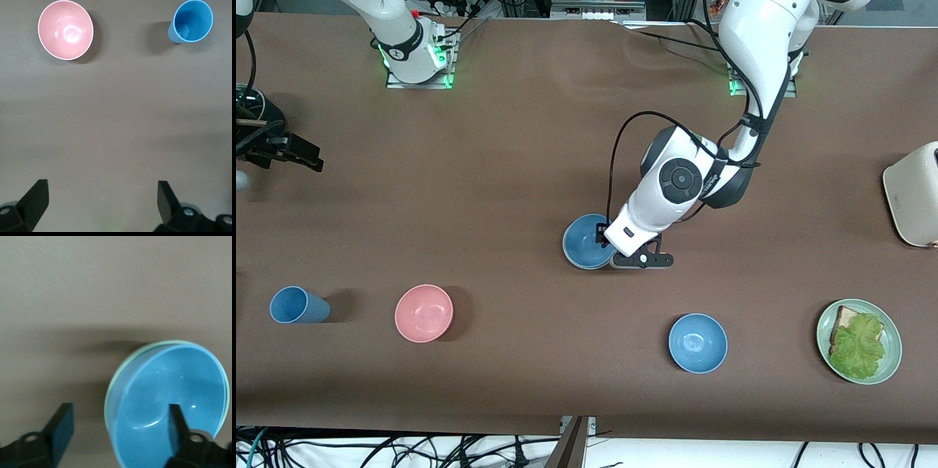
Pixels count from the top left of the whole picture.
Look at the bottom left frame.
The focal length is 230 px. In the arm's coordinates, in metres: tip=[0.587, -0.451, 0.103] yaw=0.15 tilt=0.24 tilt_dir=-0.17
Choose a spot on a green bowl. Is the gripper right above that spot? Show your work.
Green bowl: pixel (111, 385)
Where the gripper would land: (105, 366)
Gap right in the image ≈ 0.004 m
Gap up in the image ≈ -0.016 m
Image right, in the arm's axes = (cos(yaw), sin(yaw)) = (cos(0.15), sin(0.15)) = (0.989, 0.149)
Image up, in the arm's axes = (-sin(yaw), cos(yaw)) = (-0.149, 0.989)
Move = gap right × image right + gap up × image up = 0.004 × (0.989, 0.149) + (-0.016) × (-0.149, 0.989) = (0.006, -0.015) m
Target = tip + move = (0.587, -0.451) + (0.006, -0.015) = (0.593, -0.466) m
Length of the move = √(0.006² + (-0.015)²) = 0.016 m
Lined up (within 0.02 m)? 0.016 < 0.02, so yes
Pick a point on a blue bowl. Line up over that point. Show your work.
Blue bowl: pixel (176, 386)
Where the gripper would land: (105, 366)
Gap right in the image ≈ 0.078 m
Gap up in the image ≈ -0.025 m
Image right, in the arm's axes = (cos(yaw), sin(yaw)) = (cos(0.15), sin(0.15)) = (0.989, 0.149)
Image up, in the arm's axes = (-sin(yaw), cos(yaw)) = (-0.149, 0.989)
Move = gap right × image right + gap up × image up = 0.078 × (0.989, 0.149) + (-0.025) × (-0.149, 0.989) = (0.081, -0.013) m
Target = tip + move = (0.587, -0.451) + (0.081, -0.013) = (0.668, -0.464) m
Length of the move = √(0.081² + (-0.013)²) = 0.082 m
Already lined up (within 0.02 m)? 0.082 ≥ 0.02, so no
